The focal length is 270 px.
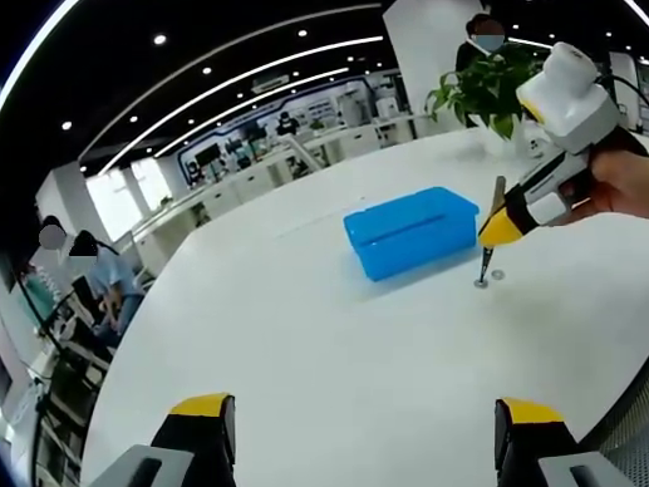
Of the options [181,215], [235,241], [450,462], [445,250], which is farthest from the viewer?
[181,215]

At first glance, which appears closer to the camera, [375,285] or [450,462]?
[450,462]

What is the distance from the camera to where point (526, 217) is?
0.171 metres

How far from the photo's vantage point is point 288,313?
343mm

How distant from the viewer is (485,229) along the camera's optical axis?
0.215 m

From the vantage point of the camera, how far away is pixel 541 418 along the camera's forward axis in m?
0.055

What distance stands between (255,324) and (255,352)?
0.055 meters

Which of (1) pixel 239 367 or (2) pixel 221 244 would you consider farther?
(2) pixel 221 244

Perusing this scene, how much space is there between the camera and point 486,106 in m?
0.540

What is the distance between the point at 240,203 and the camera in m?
2.604

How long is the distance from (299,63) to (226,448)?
221.11 inches

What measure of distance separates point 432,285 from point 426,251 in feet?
0.158

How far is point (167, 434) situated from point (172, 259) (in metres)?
0.967

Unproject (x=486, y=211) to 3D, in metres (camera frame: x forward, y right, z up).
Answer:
(0.375, 0.262, 0.058)

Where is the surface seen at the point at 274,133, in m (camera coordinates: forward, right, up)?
(4.965, -1.062, 2.200)

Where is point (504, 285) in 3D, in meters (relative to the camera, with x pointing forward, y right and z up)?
(0.236, 0.192, -0.043)

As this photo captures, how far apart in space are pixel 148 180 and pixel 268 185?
171.66 inches

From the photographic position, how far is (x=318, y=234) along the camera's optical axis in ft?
1.732

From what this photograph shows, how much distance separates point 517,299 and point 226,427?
26.9 cm

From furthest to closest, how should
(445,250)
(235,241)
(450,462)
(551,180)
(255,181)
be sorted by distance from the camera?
1. (255,181)
2. (235,241)
3. (445,250)
4. (551,180)
5. (450,462)

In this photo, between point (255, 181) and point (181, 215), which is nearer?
point (255, 181)

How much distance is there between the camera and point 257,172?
2524mm

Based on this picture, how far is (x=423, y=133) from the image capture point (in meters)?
3.075
